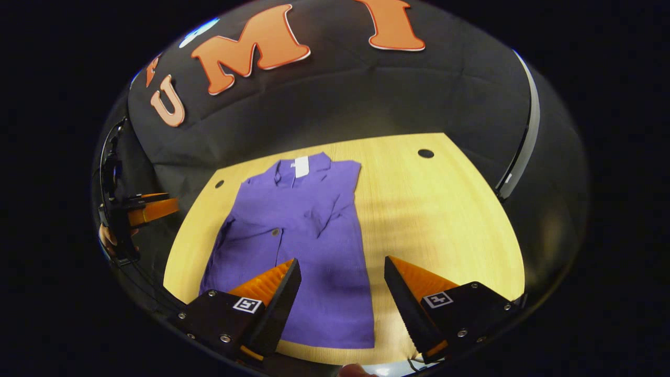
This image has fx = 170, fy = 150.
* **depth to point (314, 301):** 231 millimetres
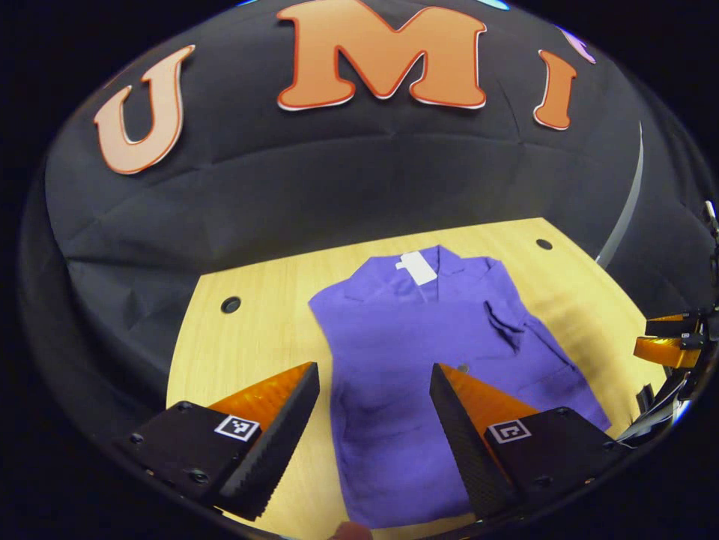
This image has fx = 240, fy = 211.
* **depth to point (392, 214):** 558 millimetres
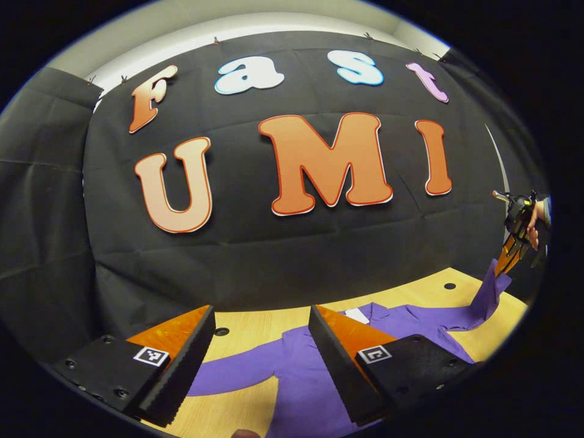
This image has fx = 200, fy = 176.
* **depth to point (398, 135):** 540 millimetres
